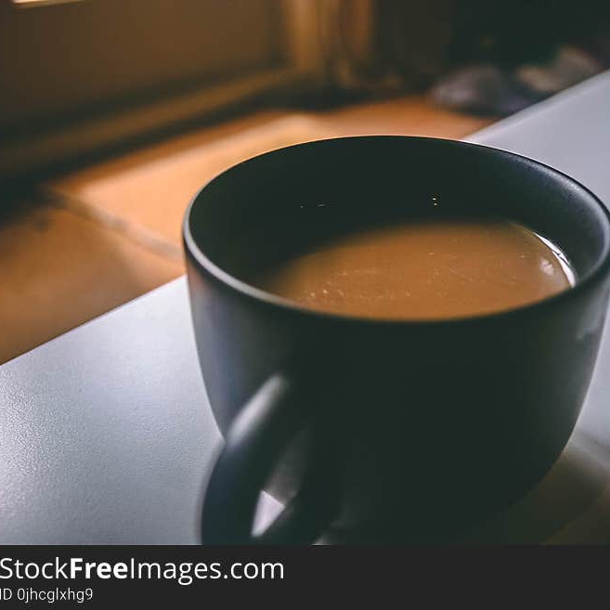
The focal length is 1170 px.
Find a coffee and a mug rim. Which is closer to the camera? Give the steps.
Coffee: pixel (421, 271), depth: about 29.5 cm
Mug rim: pixel (293, 306), depth: about 22.3 cm
Compare the depths: 22.3 < 29.5
Closer: mug rim
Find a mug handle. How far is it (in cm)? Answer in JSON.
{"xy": [256, 470], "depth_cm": 21.7}
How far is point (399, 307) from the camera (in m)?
0.273
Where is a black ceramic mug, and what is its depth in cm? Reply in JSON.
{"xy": [384, 378], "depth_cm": 22.4}
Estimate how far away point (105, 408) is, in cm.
31.7
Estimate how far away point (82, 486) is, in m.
0.290
